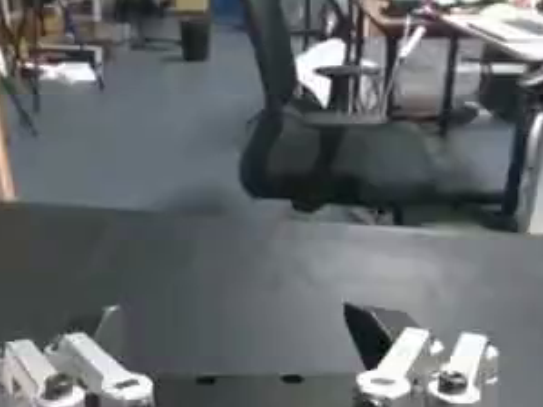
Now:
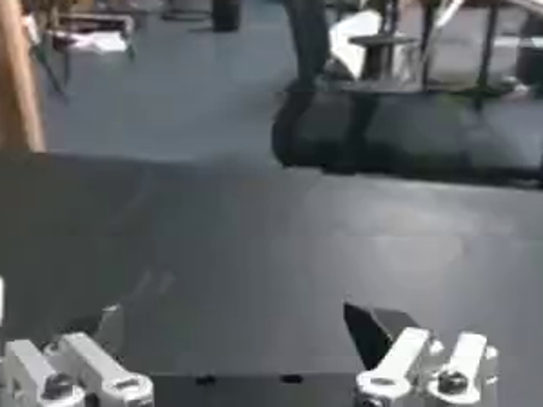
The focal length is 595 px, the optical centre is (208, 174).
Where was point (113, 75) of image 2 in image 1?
[83, 107]
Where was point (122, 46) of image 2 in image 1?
[92, 76]
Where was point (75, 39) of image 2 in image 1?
[44, 70]
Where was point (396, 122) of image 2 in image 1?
[362, 153]
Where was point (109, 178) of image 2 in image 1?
[72, 228]
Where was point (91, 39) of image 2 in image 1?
[60, 69]
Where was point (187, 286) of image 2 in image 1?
[150, 344]
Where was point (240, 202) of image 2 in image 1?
[204, 251]
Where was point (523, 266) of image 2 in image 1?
[486, 312]
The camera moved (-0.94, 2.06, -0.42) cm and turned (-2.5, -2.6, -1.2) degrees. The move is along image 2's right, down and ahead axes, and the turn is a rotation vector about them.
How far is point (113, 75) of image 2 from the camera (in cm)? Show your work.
Same point in image 1: (83, 107)
Lens distortion: small
Corrected for the turn = (83, 107) rotated by (2.5, 2.6, 1.2) degrees = (112, 79)
Shift in y = 79 − 75 = 4 px, too small to triangulate
Estimated depth ≈ 410.9 cm
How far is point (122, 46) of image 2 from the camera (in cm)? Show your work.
Same point in image 1: (92, 76)
Lens distortion: small
Corrected for the turn = (92, 76) rotated by (2.5, 2.6, 1.2) degrees = (121, 48)
Shift in y = 48 − 46 = 2 px, too small to triangulate
Estimated depth ≈ 470.7 cm
